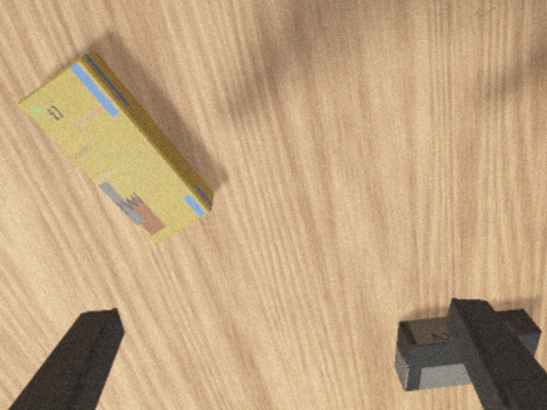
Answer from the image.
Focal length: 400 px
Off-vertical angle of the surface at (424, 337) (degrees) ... 1°
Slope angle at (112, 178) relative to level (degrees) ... 0°
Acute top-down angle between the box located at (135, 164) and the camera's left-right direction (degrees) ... 57°
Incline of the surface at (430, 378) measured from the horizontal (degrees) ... 0°
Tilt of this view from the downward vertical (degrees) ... 30°
